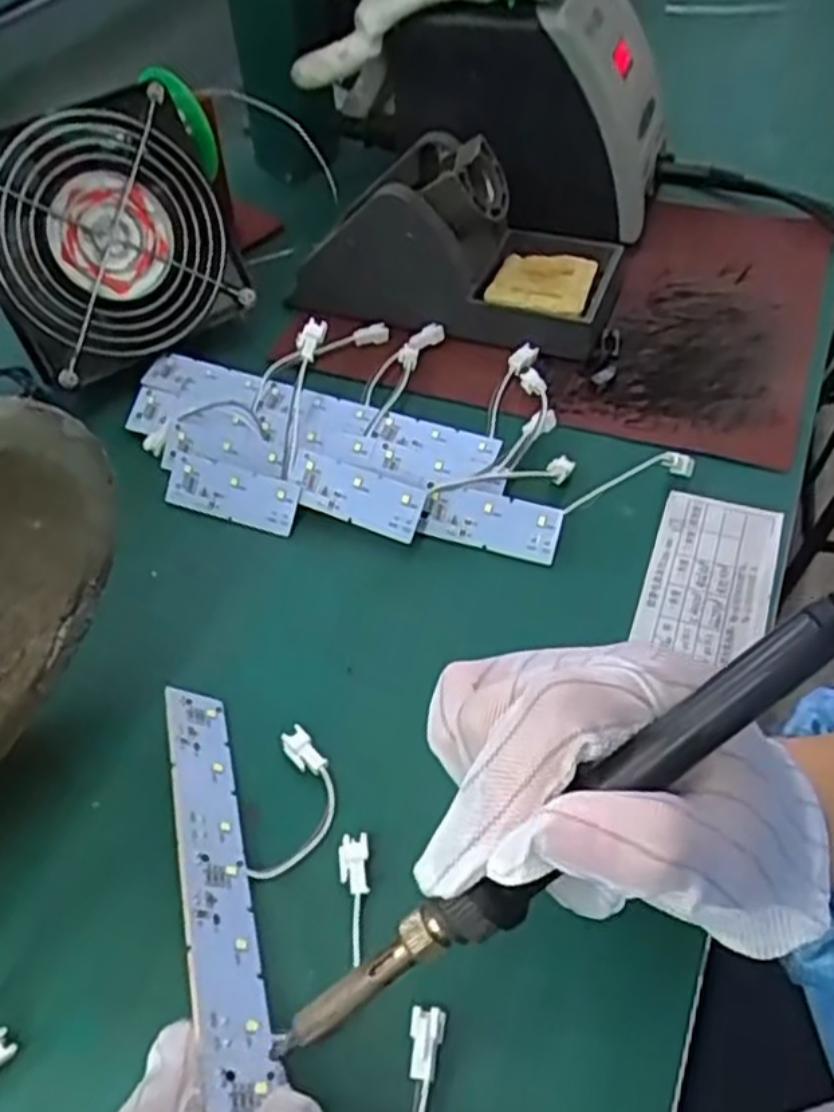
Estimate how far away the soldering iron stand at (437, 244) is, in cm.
47.8
